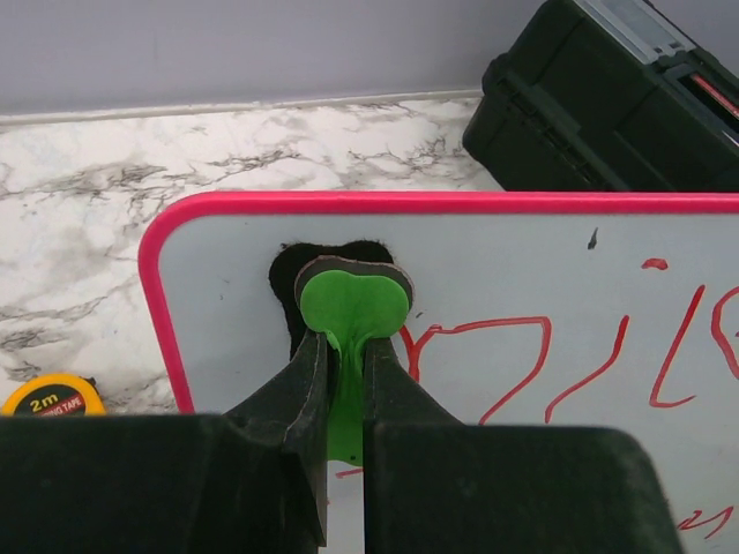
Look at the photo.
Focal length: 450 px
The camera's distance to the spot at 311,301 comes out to 0.13 m.
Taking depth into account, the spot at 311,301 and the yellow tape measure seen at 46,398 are 0.27 m apart.
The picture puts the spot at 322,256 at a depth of 0.14 m.
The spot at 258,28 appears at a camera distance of 0.46 m.
